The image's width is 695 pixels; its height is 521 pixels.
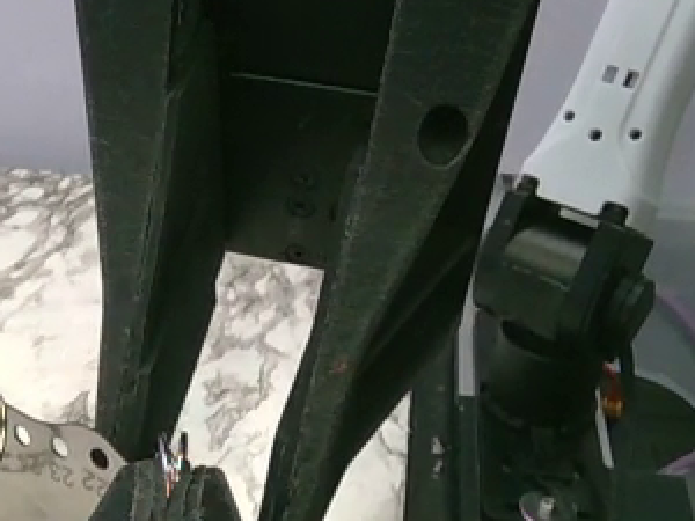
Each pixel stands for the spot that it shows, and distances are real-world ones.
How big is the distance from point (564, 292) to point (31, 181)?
1.704 feet

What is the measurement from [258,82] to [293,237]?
0.04m

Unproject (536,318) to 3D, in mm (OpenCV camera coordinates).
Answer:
(97, 31, 493)

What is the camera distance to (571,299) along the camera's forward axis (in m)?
0.48

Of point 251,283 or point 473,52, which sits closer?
point 473,52

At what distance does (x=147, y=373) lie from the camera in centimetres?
15.9

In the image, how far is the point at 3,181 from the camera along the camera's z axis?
804mm

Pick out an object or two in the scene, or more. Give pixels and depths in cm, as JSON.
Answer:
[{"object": "perforated plate", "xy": [38, 503], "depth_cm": 16.8}]

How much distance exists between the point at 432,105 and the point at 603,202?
34.9 centimetres

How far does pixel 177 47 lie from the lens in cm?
15.8

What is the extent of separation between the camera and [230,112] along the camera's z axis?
0.613 feet

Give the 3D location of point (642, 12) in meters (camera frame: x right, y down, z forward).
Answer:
(0.139, -0.117, 0.476)

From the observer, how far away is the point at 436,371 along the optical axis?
0.61 m

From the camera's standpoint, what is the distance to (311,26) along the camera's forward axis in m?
0.17

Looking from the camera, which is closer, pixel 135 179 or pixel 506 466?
pixel 135 179

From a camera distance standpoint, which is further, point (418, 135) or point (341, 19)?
point (341, 19)

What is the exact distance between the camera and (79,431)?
15.7 cm

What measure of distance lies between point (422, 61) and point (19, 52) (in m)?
0.74
